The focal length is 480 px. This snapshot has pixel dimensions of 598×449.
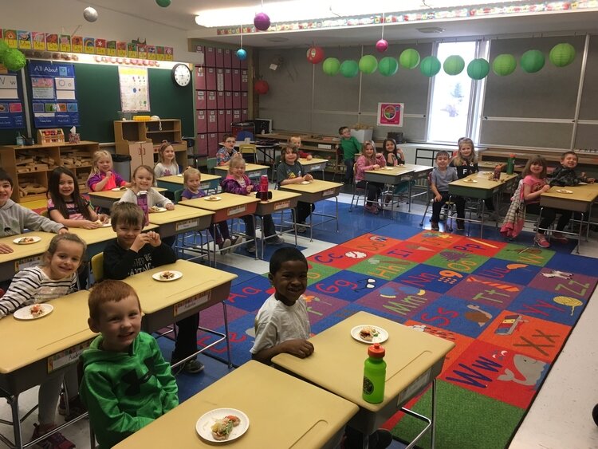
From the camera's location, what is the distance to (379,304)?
4.43 m

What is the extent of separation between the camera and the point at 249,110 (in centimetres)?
1306

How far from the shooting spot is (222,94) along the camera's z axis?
12.1m

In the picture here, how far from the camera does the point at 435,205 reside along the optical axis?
7.13 metres

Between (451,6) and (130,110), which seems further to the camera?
(130,110)

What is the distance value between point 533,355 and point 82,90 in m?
8.58

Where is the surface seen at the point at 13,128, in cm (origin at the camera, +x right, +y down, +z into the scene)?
(-472, -160, 802)

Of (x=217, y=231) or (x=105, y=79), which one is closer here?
(x=217, y=231)

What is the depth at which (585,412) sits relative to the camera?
2898mm

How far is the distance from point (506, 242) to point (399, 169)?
2054mm

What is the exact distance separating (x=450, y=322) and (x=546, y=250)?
280 cm

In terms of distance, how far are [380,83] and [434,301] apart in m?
7.80

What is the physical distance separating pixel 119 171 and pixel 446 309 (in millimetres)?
6883

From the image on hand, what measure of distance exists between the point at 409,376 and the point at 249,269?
3537 mm

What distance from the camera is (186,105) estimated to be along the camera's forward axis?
1099 centimetres

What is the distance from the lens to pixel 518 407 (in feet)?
9.62

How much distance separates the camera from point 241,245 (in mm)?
6121

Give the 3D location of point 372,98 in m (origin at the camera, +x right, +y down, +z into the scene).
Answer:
(1.73, -2.96, 11.36)

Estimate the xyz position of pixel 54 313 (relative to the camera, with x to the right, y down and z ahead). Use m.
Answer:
(-1.19, 0.44, 2.37)

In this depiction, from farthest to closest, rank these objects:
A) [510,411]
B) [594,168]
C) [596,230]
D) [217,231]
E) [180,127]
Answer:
[180,127] → [594,168] → [596,230] → [217,231] → [510,411]

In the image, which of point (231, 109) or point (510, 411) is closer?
point (510, 411)

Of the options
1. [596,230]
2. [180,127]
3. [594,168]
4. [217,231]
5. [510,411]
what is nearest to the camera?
[510,411]

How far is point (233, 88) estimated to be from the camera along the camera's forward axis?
1244 cm
